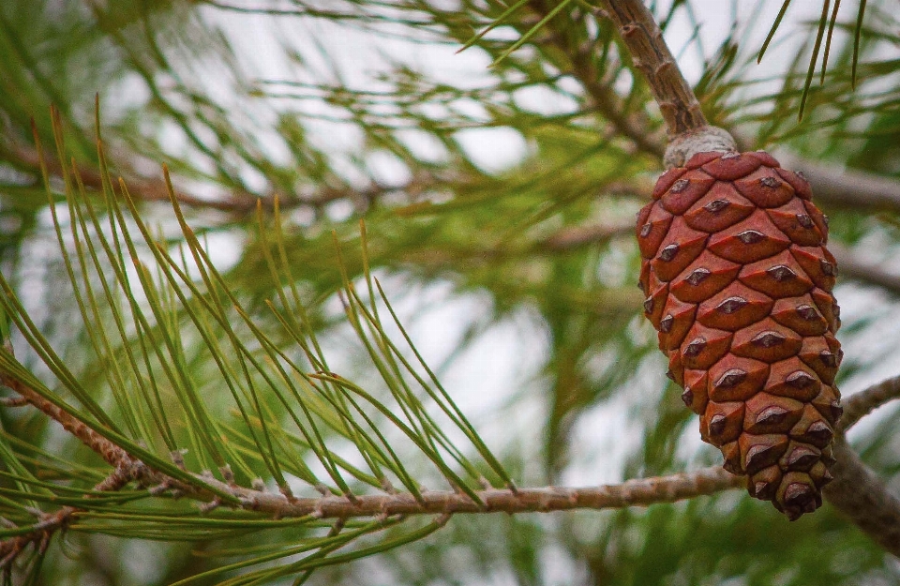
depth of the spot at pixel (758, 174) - 28 centimeters
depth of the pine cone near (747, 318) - 27 centimeters
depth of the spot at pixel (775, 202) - 28 centimeters
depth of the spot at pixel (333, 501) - 30 centimeters
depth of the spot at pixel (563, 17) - 35 centimeters
